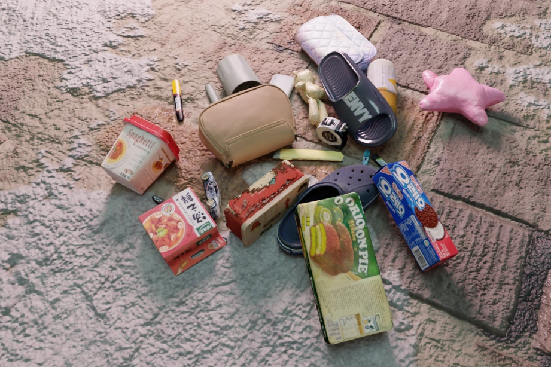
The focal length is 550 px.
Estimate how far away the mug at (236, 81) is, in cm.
126.6
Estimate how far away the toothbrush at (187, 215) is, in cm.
107.8
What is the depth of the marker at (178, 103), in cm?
127.2
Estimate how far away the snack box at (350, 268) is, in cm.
94.8
